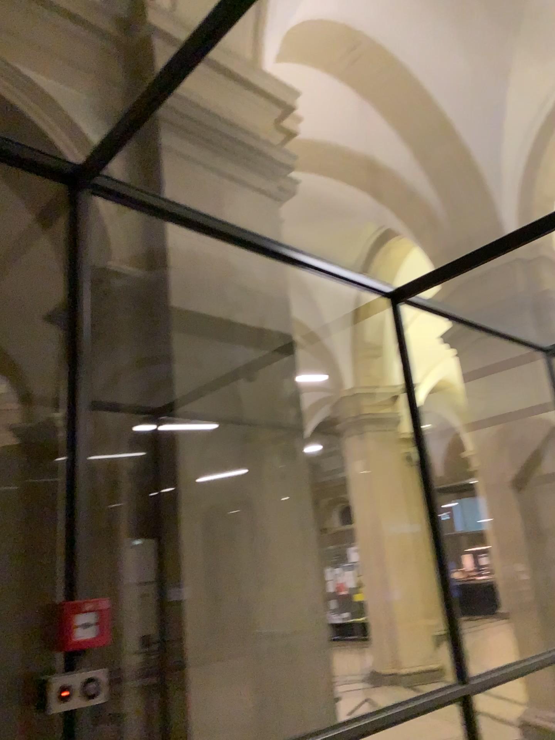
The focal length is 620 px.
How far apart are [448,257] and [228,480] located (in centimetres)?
169

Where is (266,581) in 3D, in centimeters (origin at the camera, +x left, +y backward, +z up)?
(5, -281, -100)

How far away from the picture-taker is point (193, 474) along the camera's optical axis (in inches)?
111

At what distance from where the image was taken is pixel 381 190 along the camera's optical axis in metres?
2.73

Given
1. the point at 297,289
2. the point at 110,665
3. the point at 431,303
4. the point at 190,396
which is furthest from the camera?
the point at 431,303

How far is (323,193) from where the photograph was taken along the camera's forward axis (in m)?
2.76

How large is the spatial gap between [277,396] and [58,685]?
1736 millimetres

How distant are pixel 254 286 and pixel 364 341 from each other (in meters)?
0.71

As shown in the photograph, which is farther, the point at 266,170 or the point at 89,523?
the point at 89,523

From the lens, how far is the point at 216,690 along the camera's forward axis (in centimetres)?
253

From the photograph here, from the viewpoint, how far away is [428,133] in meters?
2.37

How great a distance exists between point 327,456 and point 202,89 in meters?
1.87

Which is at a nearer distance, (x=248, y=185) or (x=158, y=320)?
(x=248, y=185)

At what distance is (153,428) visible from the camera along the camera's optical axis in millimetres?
2834

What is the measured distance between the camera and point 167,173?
2.45 meters

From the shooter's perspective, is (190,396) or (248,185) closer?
(248,185)

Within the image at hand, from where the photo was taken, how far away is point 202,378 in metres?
3.04

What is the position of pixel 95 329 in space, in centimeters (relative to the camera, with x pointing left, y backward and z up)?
(94, -319, 17)

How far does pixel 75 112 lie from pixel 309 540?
2110 mm

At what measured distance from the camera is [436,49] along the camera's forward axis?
1.99 metres

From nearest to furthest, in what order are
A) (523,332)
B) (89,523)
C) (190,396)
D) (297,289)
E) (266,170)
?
(266,170)
(89,523)
(190,396)
(297,289)
(523,332)

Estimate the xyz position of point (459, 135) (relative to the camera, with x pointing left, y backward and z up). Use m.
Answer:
(-0.72, -2.40, 0.88)

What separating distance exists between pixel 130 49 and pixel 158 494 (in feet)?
5.82
